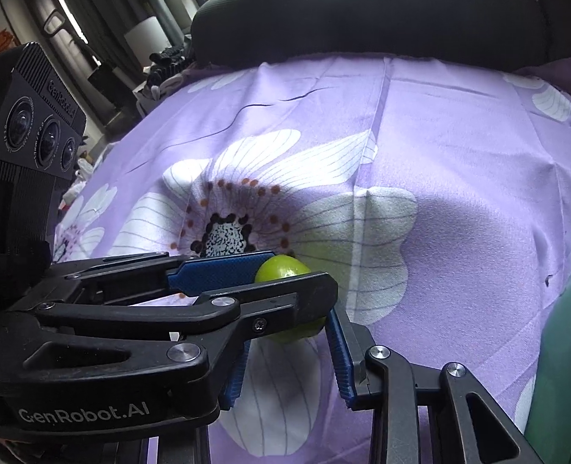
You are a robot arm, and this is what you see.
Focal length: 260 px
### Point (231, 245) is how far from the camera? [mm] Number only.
162

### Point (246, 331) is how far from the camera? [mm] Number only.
68

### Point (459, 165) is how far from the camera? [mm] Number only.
153

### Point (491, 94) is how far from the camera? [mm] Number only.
191

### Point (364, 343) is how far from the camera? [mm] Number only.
82

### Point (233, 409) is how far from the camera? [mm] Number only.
112

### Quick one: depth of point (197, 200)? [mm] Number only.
182

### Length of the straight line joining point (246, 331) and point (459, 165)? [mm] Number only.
176

